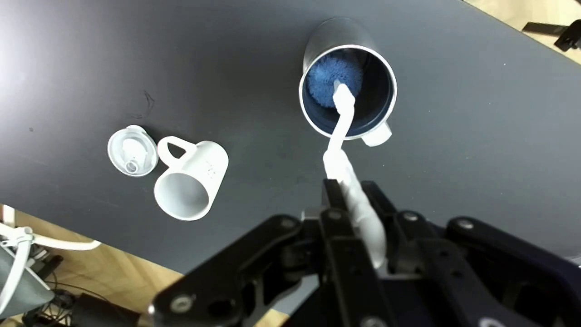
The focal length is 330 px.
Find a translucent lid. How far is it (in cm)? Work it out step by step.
Location: (132, 150)
Endpoints: (116, 132), (149, 172)
Size in the image = sqrt((149 - 116)^2 + (172 - 132)^2) = 52 px
True size: about 8.7 cm
Depth = focal length * true size / size in the image = 330 * 8.7 / 52 = 55.2 cm
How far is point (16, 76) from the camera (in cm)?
55.7
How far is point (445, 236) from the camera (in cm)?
12.1
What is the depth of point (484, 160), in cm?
55.0
